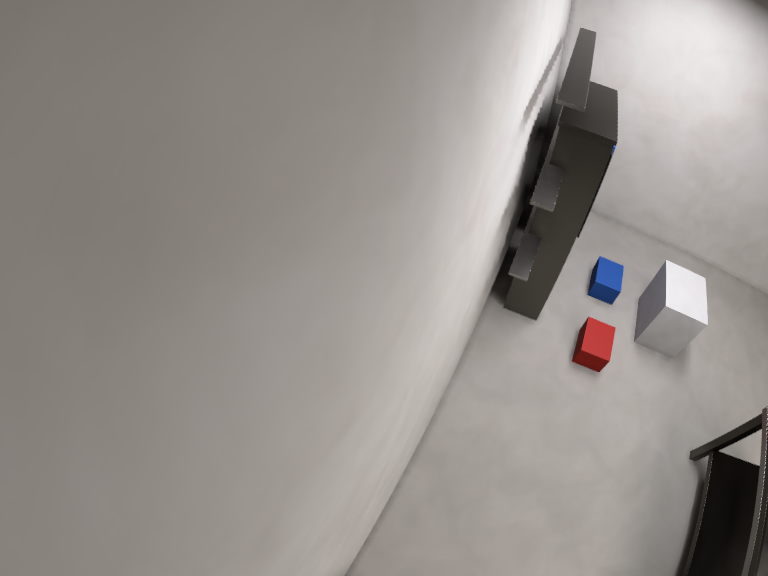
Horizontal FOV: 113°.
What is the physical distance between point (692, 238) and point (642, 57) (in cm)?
198.9

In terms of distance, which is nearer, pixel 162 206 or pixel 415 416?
pixel 162 206

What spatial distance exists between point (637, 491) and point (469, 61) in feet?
9.466

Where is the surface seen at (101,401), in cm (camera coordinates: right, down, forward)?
(-17.3, 7.0, 18.8)

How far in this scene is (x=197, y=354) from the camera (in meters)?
0.264

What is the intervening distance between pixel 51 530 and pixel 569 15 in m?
3.682

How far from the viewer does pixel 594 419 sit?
8.030 feet

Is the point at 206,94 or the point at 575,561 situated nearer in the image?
the point at 206,94

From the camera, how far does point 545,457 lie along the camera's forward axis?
232.8 centimetres

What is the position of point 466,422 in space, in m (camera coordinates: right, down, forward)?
(0.568, 0.925, 2.528)

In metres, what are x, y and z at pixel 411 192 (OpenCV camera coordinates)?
(0.040, -0.140, 0.559)

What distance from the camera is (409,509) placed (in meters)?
2.196

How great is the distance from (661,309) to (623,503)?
1.442 meters

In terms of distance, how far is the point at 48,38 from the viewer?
9.3cm

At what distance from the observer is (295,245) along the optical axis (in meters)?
0.337

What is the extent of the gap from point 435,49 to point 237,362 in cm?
44.0

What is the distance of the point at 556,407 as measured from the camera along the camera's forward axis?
99.81 inches

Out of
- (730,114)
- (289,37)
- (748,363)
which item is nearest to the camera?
(289,37)

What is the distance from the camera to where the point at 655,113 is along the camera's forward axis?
2574 mm

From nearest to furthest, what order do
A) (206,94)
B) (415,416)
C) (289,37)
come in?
(206,94)
(289,37)
(415,416)

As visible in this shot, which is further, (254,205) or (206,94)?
(254,205)

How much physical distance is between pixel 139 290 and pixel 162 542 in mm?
265

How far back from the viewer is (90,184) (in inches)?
5.70
